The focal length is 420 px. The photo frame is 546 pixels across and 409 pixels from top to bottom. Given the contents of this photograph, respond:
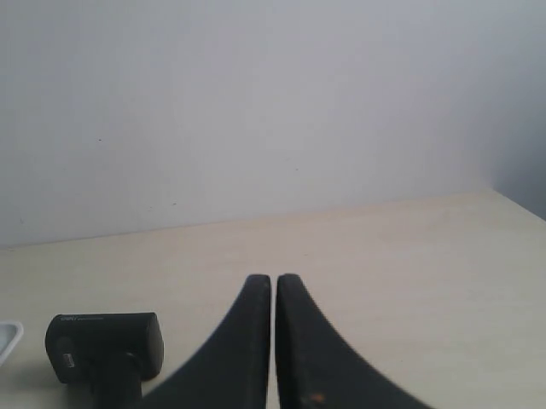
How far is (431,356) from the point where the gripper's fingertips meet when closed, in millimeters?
334

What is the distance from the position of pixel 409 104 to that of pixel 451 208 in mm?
182

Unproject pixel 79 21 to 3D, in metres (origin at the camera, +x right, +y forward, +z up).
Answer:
(-0.259, 0.572, 0.226)

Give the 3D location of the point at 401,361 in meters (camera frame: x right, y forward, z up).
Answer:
(0.120, 0.391, -0.160)

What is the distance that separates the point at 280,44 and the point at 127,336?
0.430 meters

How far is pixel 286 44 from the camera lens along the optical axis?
1.976 feet

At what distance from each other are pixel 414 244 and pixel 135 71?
46.3 cm

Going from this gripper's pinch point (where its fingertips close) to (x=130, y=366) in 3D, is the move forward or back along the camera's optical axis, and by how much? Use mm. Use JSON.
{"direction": "forward", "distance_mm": 246}

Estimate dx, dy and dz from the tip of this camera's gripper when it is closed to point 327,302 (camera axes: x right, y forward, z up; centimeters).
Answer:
(6.2, 36.5, -9.7)

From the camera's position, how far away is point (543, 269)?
506 mm

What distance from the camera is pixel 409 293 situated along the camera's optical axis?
48.6cm

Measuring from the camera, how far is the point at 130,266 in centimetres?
60.6

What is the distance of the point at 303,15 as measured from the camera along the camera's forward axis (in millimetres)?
588

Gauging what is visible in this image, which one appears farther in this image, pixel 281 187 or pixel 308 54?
pixel 281 187

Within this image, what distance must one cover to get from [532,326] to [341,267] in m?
0.215

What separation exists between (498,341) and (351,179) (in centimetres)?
34.4

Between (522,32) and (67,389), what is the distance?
0.730m

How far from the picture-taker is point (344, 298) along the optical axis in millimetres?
487

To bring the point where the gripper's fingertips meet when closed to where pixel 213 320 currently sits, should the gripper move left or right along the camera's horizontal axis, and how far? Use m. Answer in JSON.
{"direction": "left", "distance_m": 0.067}

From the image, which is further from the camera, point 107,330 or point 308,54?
point 308,54

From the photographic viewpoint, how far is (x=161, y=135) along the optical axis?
0.645 m

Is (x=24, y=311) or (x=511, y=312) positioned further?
(x=24, y=311)

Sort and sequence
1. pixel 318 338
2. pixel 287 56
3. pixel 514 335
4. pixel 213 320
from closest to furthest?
pixel 318 338, pixel 514 335, pixel 213 320, pixel 287 56

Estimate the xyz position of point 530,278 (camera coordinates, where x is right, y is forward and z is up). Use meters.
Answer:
(0.299, 0.492, -0.103)

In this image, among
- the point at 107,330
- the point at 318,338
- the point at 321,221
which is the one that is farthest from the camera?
the point at 321,221

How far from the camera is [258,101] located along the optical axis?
0.633 metres

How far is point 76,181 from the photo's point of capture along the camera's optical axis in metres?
0.666
